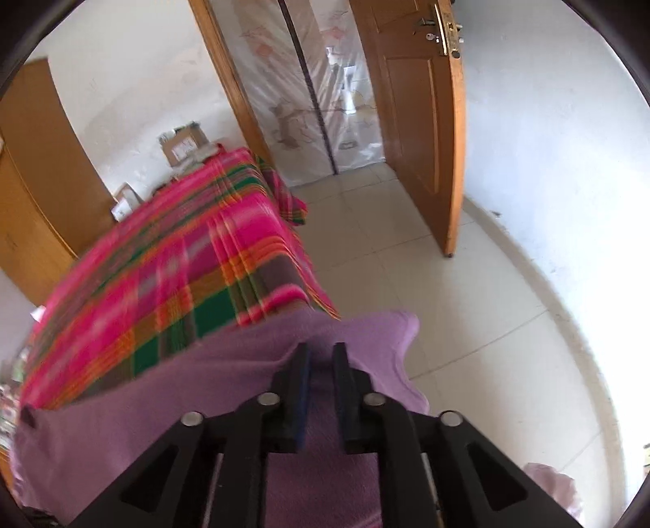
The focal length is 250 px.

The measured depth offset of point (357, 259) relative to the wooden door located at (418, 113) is 35 centimetres.
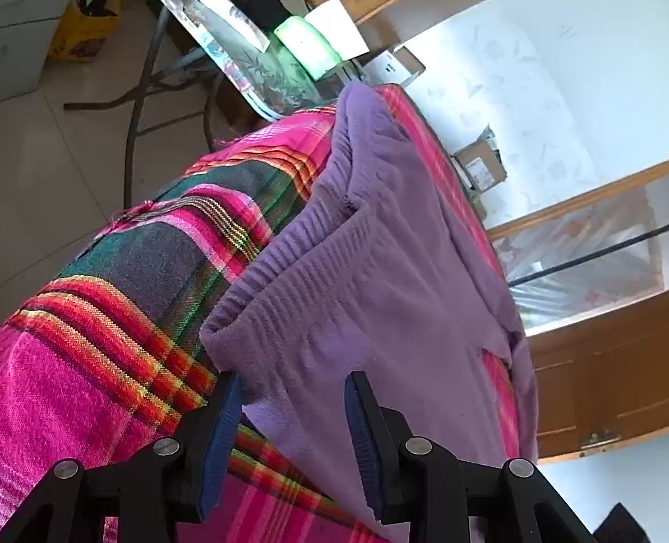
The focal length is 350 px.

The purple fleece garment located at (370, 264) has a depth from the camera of 21 centimetres.
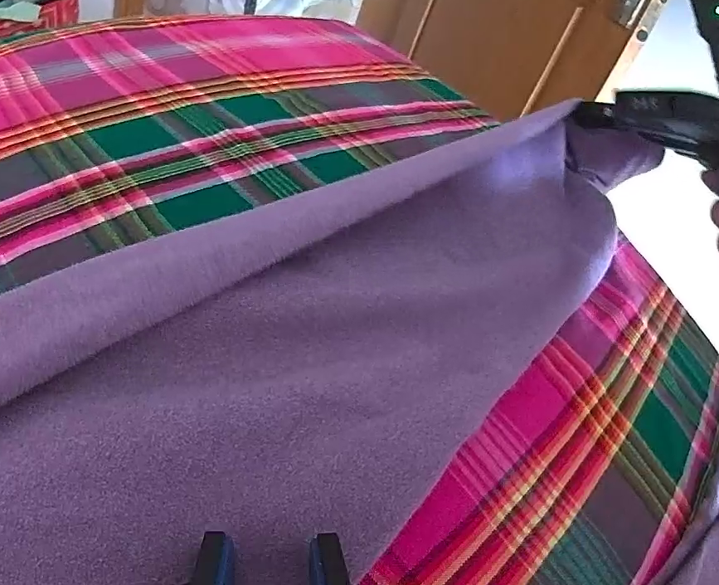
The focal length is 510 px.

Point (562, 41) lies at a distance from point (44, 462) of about 112 centimetres.
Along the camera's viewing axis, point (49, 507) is 10 centimetres out.
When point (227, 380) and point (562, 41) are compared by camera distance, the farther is point (562, 41).
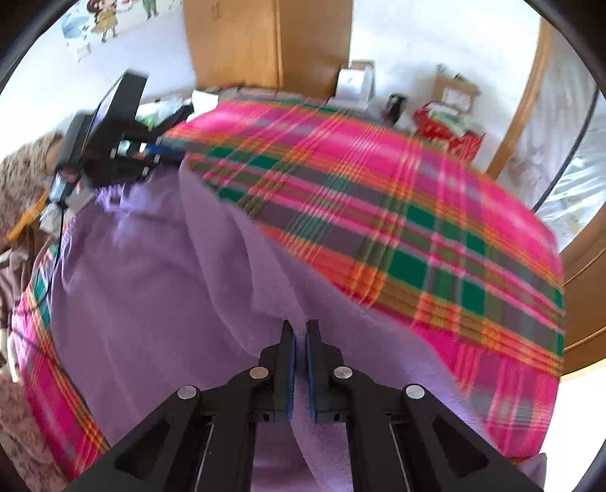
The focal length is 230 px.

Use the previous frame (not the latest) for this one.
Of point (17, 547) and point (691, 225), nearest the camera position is point (17, 547).
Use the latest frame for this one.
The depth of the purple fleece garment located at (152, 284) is 19 centimetres.
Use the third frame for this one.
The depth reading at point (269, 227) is 18 centimetres.
